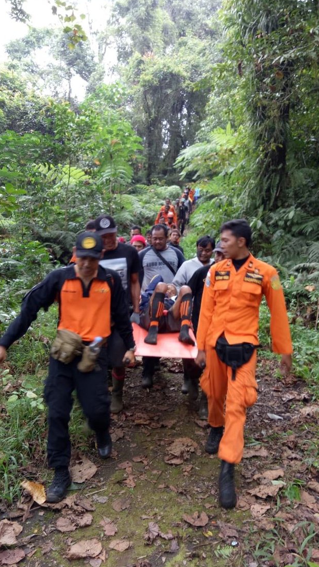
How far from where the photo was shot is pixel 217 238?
986 cm

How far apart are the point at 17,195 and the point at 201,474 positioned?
6.25 metres

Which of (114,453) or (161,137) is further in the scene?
(161,137)

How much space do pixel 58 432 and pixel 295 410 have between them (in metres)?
2.66

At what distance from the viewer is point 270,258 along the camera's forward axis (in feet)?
26.2

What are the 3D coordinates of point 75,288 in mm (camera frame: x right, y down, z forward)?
(-658, 36, 3038)

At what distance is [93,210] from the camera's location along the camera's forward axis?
10053 mm

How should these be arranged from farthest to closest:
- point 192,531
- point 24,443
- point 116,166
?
point 116,166, point 24,443, point 192,531

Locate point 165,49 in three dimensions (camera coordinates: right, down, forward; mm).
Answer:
(391, -15611, 25594)

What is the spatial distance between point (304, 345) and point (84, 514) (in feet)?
12.1

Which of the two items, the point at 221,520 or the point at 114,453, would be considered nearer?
the point at 221,520

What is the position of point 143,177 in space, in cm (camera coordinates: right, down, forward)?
(-97, -656, 2396)

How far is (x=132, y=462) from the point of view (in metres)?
3.46

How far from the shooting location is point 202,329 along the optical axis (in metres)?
3.43

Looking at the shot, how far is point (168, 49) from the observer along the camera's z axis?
84.4ft

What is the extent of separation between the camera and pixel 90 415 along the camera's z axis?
3102 millimetres

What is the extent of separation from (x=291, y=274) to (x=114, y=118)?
8.23 metres

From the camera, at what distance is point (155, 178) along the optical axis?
916 inches

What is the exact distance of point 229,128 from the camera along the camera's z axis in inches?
439

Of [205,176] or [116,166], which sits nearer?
[116,166]

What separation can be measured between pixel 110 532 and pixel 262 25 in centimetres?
894

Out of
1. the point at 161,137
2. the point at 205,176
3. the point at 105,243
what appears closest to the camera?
the point at 105,243

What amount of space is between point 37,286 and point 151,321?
5.44 ft
